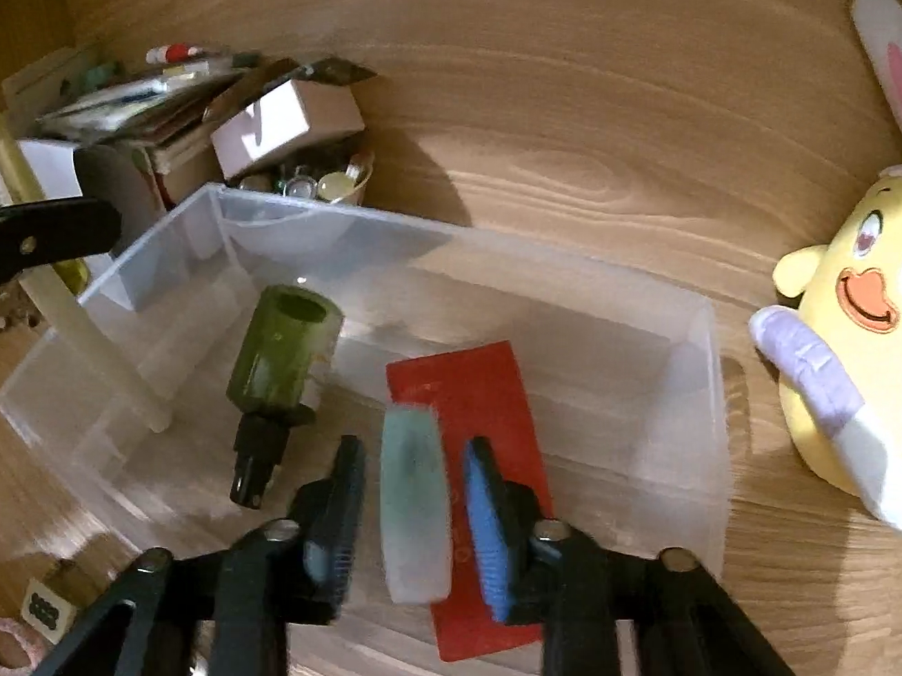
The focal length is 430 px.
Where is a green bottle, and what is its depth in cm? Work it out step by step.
Position in the image: (278, 357)
Opposite edges: (228, 383), (314, 409)
Size in the image = √((314 − 228)² + (409 − 383)²) = 90 px
Physical size ≈ 3.7 cm
Depth = focal length × physical size ÷ size in the image = 430 × 3.7 ÷ 90 = 17.7 cm
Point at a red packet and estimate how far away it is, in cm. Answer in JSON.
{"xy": [474, 385], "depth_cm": 17.5}
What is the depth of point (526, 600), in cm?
6.5
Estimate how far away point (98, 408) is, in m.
0.167
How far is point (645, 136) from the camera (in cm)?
20.1
